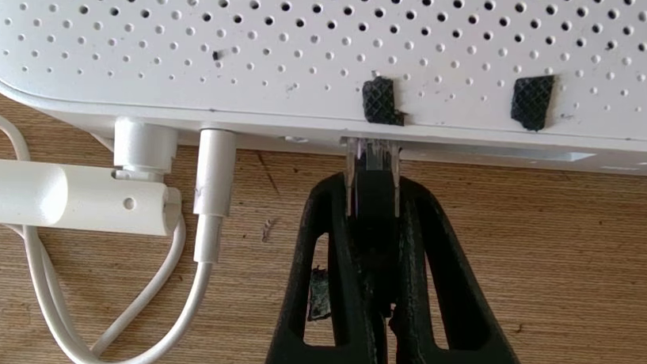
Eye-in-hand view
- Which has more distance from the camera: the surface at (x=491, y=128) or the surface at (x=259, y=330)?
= surface at (x=259, y=330)
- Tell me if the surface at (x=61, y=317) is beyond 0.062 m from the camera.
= Yes
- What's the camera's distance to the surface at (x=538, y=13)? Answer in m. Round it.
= 0.12
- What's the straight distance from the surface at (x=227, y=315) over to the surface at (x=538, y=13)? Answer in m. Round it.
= 0.12
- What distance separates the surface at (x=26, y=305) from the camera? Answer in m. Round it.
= 0.16
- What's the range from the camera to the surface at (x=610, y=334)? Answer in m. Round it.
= 0.16
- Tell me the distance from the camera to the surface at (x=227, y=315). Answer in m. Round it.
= 0.16
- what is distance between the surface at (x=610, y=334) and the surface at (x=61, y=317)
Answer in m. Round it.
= 0.17
